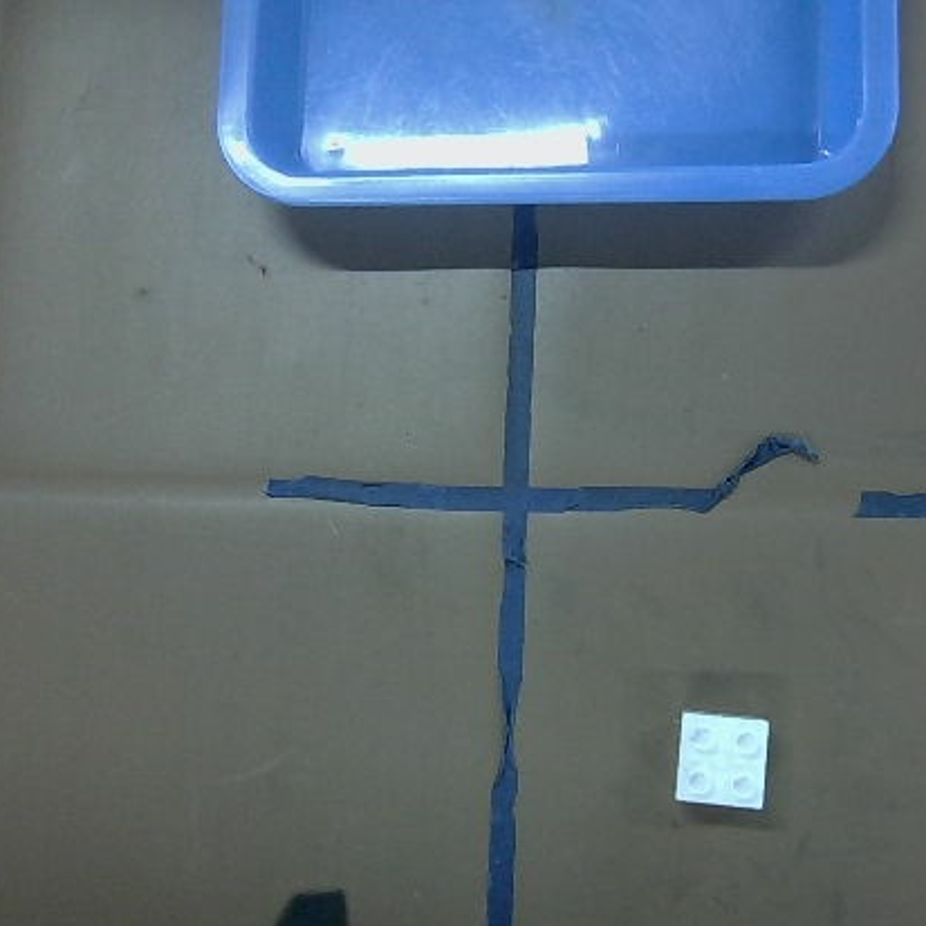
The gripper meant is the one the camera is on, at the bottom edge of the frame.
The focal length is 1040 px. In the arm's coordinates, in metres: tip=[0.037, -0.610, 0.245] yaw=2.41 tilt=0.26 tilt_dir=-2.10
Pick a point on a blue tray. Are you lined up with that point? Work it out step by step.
Blue tray: at (357, 102)
Spot straight below the gripper: (653, 778)
Error right in the image ≈ -0.117 m
Error up in the image ≈ 0.282 m
Image right, in the arm's axes = (cos(yaw), sin(yaw)) = (cos(2.41), sin(2.41)) = (-0.744, 0.668)
Image up, in the arm's axes = (-sin(yaw), cos(yaw)) = (-0.668, -0.744)
Move = error right × image right + error up × image up = -0.117 × (-0.744, 0.668) + 0.282 × (-0.668, -0.744) = (-0.101, -0.288) m
New position = tip + move = (0.037, -0.610) + (-0.101, -0.288) = (-0.064, -0.898) m
Distance to move = √((-0.101)² + (-0.288)²) = 0.305 m
Lined up (within 0.02 m)? 0.305 ≥ 0.02, so no
